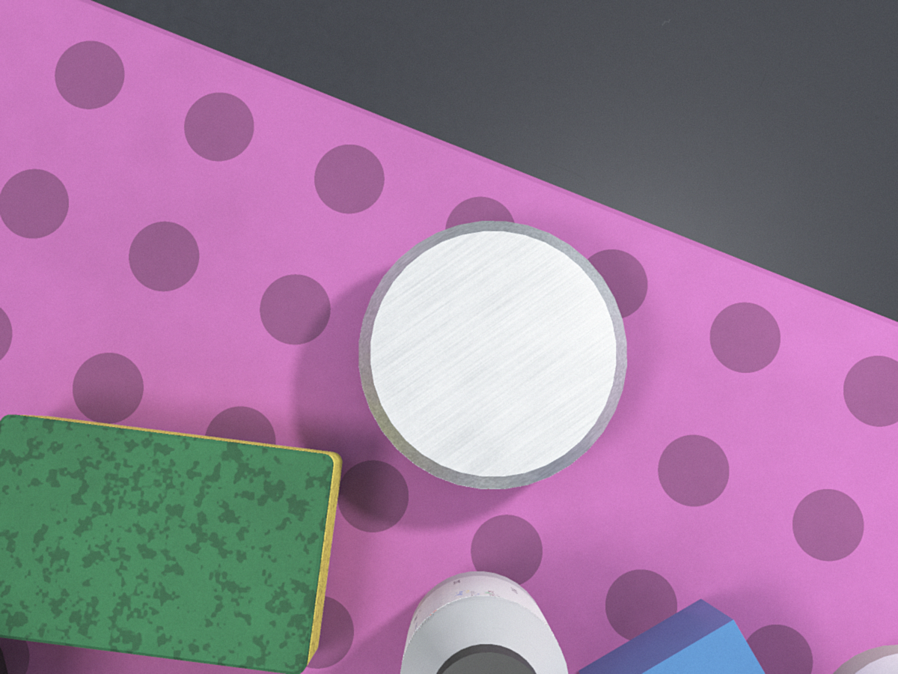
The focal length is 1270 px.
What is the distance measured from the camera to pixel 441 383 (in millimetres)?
396

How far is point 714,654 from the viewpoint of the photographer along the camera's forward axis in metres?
0.376

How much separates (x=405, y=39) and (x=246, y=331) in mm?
867

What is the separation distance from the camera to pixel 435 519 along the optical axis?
42.7cm

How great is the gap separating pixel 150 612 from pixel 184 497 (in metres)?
0.036

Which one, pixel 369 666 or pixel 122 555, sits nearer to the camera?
pixel 122 555

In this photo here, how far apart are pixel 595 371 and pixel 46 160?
0.662 ft

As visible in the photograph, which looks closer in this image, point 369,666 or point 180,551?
point 180,551

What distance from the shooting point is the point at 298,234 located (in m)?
0.435

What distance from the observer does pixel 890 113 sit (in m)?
1.243

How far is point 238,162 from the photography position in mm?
437

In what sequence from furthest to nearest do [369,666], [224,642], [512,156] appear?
1. [512,156]
2. [369,666]
3. [224,642]

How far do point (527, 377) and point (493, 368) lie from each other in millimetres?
11

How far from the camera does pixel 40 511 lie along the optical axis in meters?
0.389

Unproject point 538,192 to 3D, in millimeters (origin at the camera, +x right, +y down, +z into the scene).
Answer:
(31, -50, 436)

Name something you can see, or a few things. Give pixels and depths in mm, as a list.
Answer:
- can [492,355]: 397 mm

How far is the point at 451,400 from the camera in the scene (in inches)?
15.57

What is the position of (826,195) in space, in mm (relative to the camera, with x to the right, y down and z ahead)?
(368, -138, 1237)
